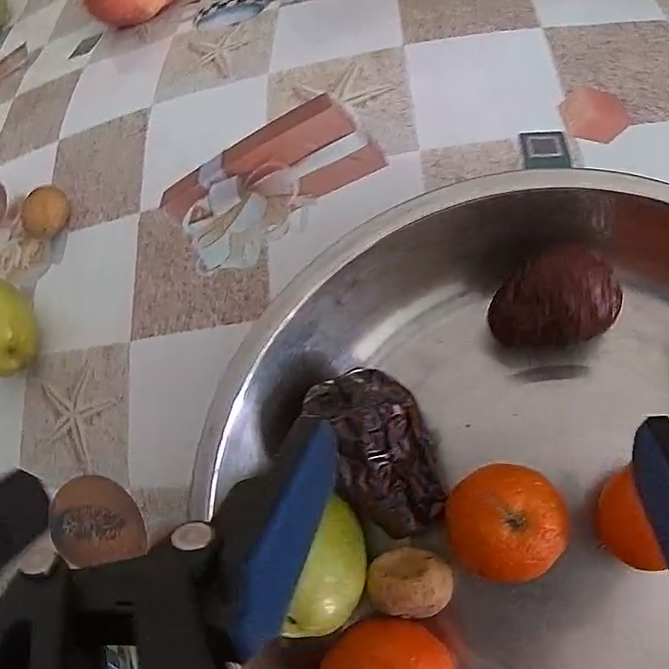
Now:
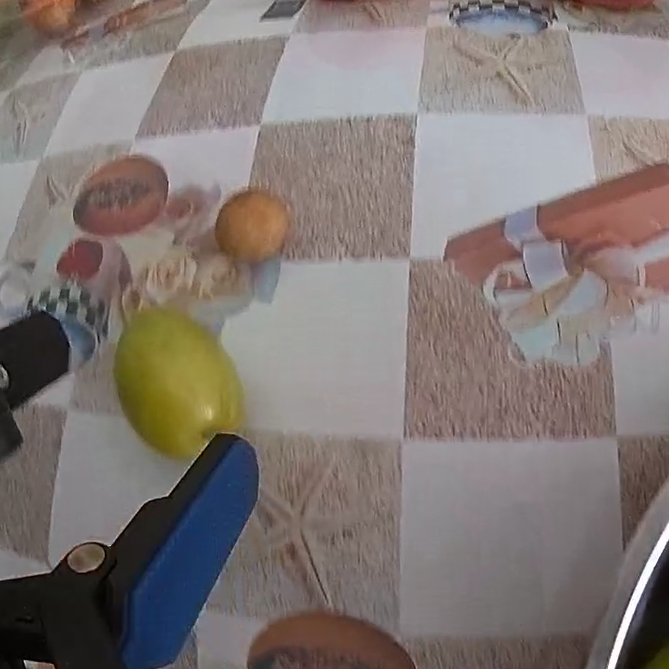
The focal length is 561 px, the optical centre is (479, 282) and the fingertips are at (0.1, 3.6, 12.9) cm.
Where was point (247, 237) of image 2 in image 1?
[37, 220]
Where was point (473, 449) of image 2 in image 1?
[172, 340]
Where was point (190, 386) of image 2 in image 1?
out of view
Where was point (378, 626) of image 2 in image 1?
[116, 482]
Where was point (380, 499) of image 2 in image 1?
[117, 387]
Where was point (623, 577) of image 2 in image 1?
[216, 414]
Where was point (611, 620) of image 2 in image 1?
[210, 447]
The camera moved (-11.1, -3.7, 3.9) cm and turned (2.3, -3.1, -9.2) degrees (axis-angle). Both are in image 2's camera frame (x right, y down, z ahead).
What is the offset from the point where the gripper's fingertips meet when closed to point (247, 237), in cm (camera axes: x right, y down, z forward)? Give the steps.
In image 1: (37, 220)
Lens distortion: too large to triangulate
Depth ≈ 17.2 cm
Right of the camera ≈ -7.6 cm
Down from the camera ≈ -1.5 cm
From the fingertips = (right, down, depth) − fingertips = (-7.6, -1.5, 17.2) − (0.1, 3.6, 12.9) = (-7.7, -5.1, 4.3) cm
Between the fingers? no
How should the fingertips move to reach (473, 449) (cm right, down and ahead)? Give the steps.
In image 1: (172, 340)
Lens distortion: too large to triangulate
Depth ≈ 16.1 cm
Right of the camera = (x − centre x) × depth / focal length = (473 − 479) × 16.1 / 561 = -0.2 cm
Down from the camera = (y − centre y) × depth / focal length = (449 − 282) × 16.1 / 561 = 4.8 cm
From the fingertips = (right, down, depth) − fingertips = (-0.2, 4.8, 16.1) − (0.1, 3.6, 12.9) = (-0.3, 1.2, 3.2) cm
Between the fingers? no
